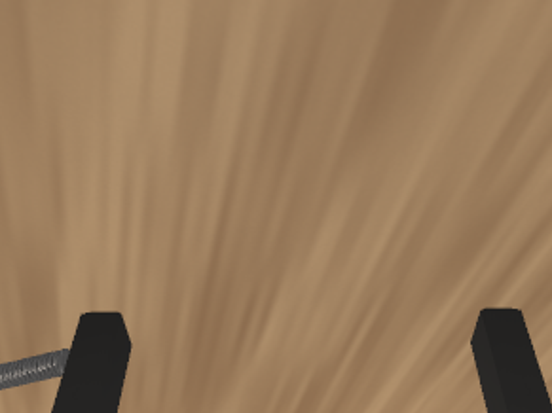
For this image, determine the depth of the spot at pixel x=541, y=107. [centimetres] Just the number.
9.8
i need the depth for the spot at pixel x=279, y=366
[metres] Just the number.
0.158
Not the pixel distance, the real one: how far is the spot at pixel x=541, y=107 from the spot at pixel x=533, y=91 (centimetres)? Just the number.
0.4
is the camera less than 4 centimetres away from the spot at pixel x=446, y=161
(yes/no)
no
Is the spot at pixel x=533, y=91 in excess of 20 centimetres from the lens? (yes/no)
no
